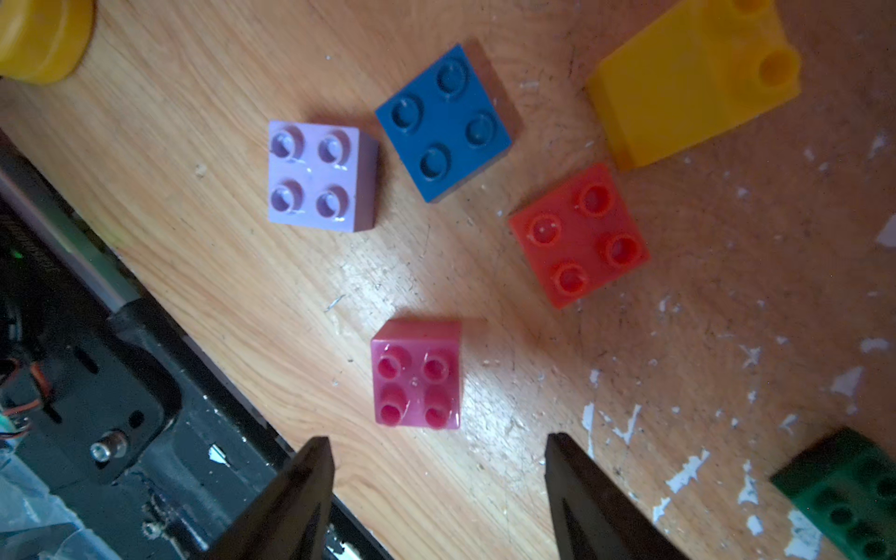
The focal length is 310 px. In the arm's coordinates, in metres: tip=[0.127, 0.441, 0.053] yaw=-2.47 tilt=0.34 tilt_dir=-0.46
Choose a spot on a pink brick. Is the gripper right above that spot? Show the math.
Pink brick: at (416, 374)
Spot straight below the gripper: (446, 421)
Gap right in the picture ≈ -0.011 m
Gap up in the picture ≈ 0.015 m
Picture right, in the arm's axes = (cos(yaw), sin(yaw)) = (cos(-2.47), sin(-2.47)) = (-0.783, -0.622)
Picture up, in the arm's axes = (-sin(yaw), cos(yaw)) = (0.622, -0.783)
Move = gap right × picture right + gap up × picture up = -0.011 × (-0.783, -0.622) + 0.015 × (0.622, -0.783) = (0.018, -0.005) m
Goal = tip + move = (0.127, 0.441) + (0.018, -0.005) = (0.145, 0.436) m
Length of the move = √(0.018² + (-0.005)²) = 0.019 m
Lined up (within 0.02 m)? 0.019 < 0.02, so yes
